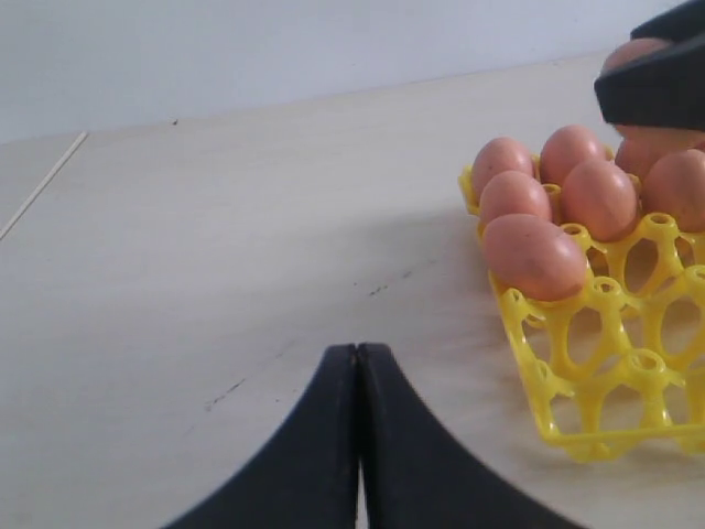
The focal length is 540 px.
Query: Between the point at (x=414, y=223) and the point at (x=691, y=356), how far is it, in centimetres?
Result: About 21.0 centimetres apart.
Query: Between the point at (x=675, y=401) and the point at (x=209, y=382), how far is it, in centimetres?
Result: About 25.3 centimetres apart.
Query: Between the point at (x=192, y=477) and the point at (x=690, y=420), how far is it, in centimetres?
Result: About 24.6 centimetres apart.
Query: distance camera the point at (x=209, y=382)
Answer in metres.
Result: Maybe 0.332 metres.
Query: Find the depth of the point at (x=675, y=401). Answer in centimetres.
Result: Roughly 26.9 centimetres from the viewpoint.
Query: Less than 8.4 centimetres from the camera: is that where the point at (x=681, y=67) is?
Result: no
